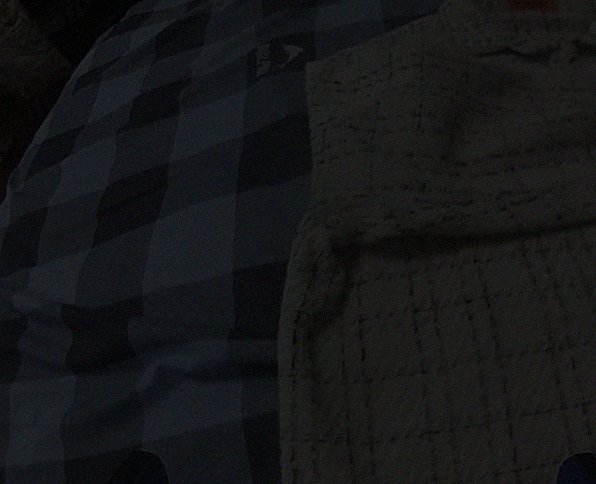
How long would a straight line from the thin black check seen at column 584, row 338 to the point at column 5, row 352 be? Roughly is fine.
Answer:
Just about 0.47 m.
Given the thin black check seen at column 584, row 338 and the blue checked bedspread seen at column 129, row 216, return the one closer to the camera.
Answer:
I'd say the thin black check.
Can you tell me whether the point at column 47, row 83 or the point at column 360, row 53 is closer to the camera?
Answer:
That would be the point at column 360, row 53.
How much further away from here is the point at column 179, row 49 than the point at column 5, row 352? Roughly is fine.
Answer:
Looks like 0.20 m.
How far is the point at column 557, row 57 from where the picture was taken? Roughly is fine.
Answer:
About 0.37 m.
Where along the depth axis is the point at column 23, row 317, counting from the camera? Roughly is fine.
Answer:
I'd estimate 0.38 m.
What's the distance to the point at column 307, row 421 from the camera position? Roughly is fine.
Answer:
It's 0.24 m away.
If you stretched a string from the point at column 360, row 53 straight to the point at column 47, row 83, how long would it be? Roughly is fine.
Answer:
The distance is about 1.16 m.
